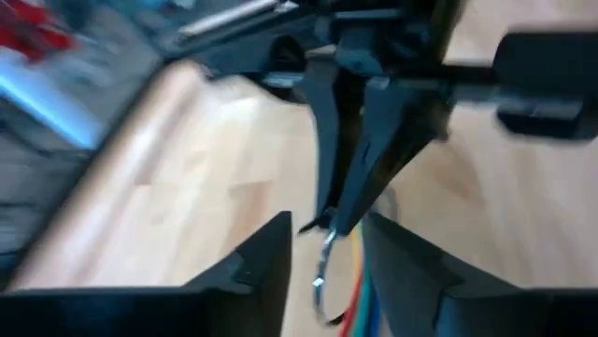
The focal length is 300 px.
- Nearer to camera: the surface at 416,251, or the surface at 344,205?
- the surface at 416,251
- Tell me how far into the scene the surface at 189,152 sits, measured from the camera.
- about 39.0cm
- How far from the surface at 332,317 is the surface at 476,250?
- about 11.0cm
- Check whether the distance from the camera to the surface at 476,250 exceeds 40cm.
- no
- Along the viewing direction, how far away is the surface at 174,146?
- about 41.1cm
